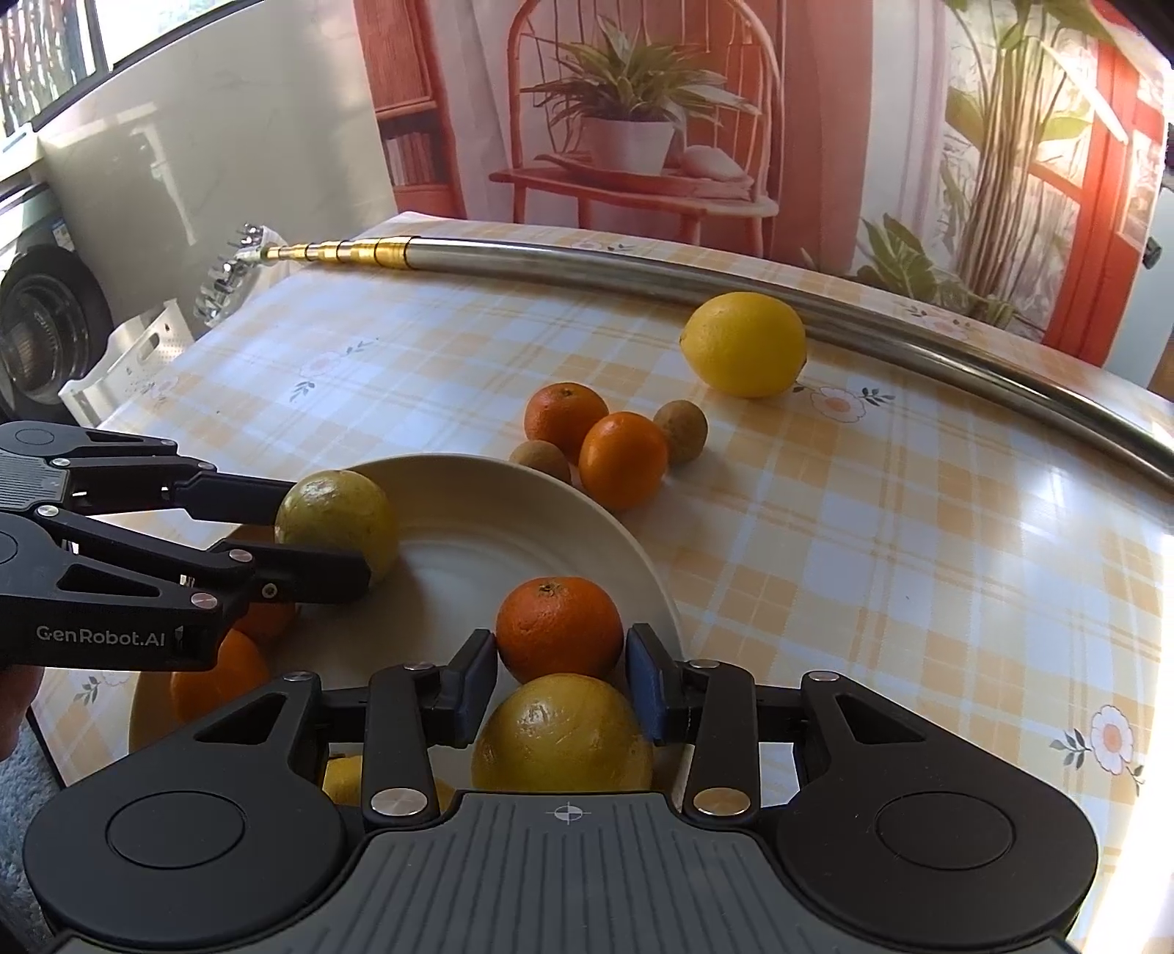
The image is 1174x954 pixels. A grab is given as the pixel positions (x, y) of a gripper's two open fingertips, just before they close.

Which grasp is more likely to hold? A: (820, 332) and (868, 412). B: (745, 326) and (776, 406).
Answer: B

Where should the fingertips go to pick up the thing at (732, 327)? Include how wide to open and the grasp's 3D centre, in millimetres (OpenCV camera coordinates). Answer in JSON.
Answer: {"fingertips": [[669, 363], [812, 362]], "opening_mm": 76, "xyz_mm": [90, -75, 255]}

